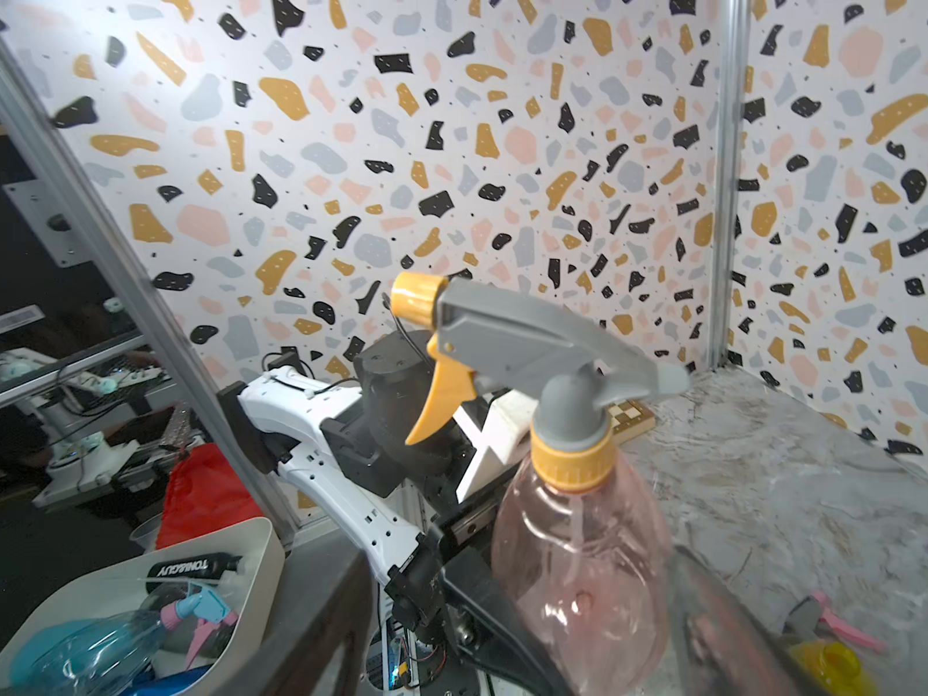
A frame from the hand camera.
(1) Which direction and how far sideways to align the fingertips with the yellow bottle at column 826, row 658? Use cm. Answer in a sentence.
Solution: Measured sideways from the fingers, the position of the yellow bottle at column 826, row 658 is 27.5 cm right.
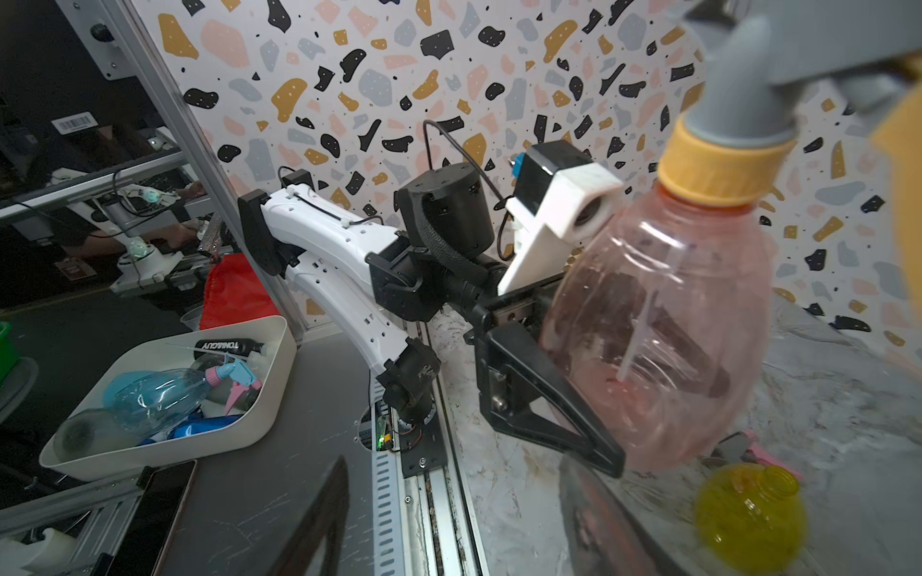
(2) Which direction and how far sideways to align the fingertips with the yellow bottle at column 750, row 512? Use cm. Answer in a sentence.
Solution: Measured sideways from the fingers, the position of the yellow bottle at column 750, row 512 is 30.2 cm right.
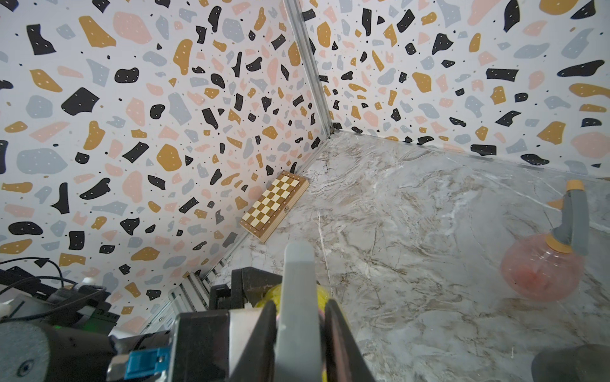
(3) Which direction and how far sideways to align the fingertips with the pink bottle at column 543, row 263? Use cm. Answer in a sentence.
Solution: Measured sideways from the fingers, the position of the pink bottle at column 543, row 263 is 36.5 cm right.
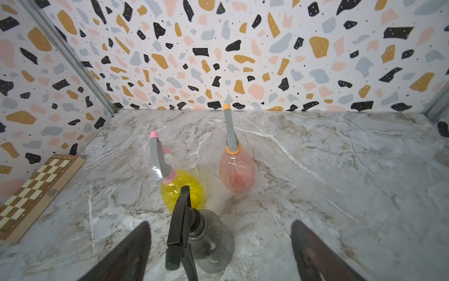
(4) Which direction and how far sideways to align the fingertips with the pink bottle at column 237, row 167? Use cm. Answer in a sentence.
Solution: Measured sideways from the fingers, the position of the pink bottle at column 237, row 167 is 3.2 cm right.
